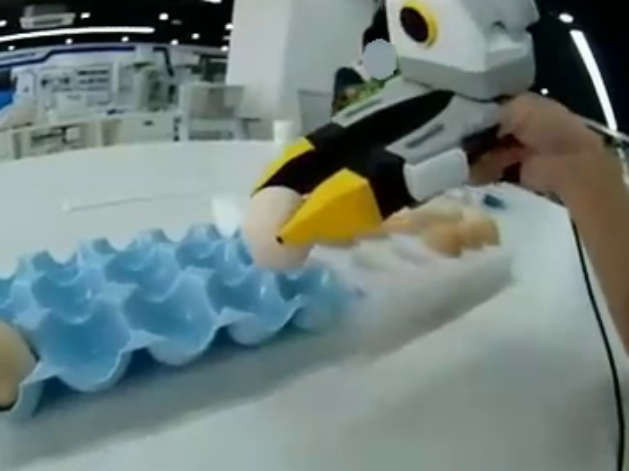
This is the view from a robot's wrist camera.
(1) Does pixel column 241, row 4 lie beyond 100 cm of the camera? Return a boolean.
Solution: True
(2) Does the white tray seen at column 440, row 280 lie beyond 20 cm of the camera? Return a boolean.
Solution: True
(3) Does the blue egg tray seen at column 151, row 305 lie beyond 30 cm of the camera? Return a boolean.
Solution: False
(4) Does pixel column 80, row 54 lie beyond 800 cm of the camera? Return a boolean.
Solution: False
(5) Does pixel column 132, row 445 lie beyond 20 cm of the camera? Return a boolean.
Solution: False
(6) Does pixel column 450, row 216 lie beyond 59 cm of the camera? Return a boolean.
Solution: False
